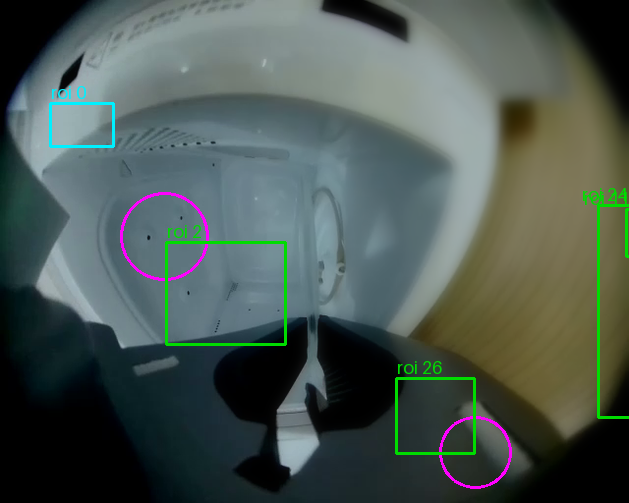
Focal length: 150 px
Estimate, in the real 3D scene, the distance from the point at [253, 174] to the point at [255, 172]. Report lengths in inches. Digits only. 0.2
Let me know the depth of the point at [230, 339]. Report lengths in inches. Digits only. 2.4
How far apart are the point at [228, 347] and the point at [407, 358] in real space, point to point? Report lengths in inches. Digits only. 3.1
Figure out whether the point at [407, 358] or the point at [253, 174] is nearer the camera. point at [407, 358]
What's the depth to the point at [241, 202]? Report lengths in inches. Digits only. 8.9
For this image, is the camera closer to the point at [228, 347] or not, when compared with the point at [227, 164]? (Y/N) Y
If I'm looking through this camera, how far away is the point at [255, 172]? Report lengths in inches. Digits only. 8.1
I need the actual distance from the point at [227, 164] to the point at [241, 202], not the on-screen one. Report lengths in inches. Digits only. 2.6
